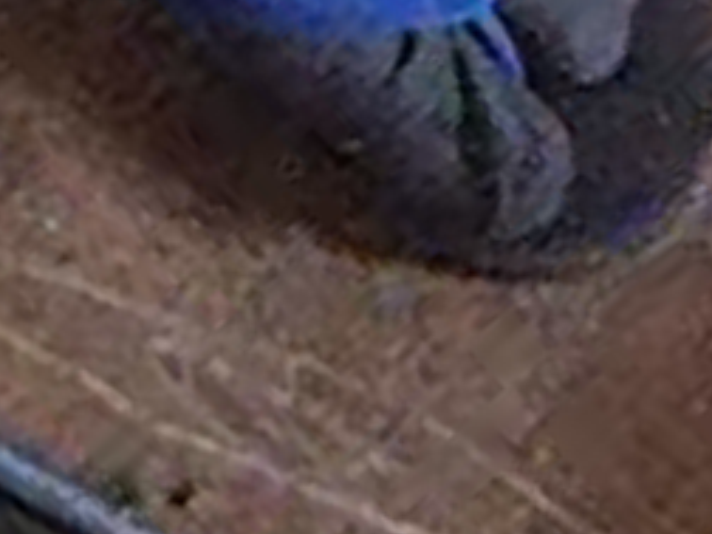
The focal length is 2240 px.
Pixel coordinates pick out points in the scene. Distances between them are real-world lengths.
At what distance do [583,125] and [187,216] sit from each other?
0.09 metres

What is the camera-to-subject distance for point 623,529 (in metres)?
0.47

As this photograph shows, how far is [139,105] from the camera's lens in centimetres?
52.4

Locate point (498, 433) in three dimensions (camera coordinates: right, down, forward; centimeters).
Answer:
(3.1, 3.6, 48.5)

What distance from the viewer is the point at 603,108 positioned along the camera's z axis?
19.09 inches

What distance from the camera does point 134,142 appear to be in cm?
52.1

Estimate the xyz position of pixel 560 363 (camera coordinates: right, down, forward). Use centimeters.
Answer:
(4.5, 2.1, 48.5)

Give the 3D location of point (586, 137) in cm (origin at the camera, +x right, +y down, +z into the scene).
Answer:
(5.0, -2.8, 48.2)

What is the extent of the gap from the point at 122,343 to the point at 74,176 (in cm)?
4.4

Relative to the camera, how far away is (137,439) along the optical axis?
488 mm

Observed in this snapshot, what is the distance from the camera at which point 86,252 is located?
1.674 ft

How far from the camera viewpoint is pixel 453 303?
49.3 cm

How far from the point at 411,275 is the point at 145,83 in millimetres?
81

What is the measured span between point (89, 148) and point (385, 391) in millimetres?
92

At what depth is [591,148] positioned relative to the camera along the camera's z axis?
1.580 ft

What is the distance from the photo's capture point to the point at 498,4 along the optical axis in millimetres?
483

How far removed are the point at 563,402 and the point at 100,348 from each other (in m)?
0.10
